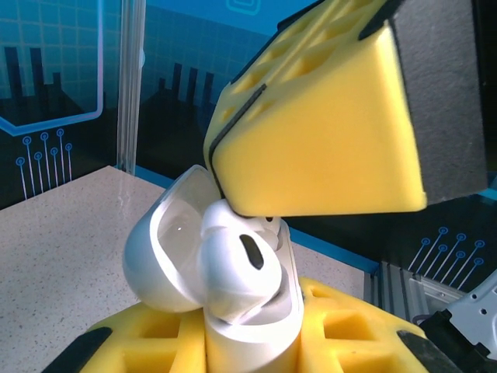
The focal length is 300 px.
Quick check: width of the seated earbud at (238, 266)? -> 1.6cm.
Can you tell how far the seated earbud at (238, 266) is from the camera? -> 5.8cm.
